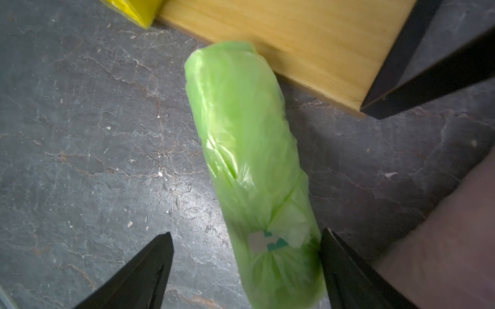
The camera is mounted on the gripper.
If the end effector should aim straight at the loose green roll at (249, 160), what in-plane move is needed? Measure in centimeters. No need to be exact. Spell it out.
Zero centimetres right, then four centimetres up

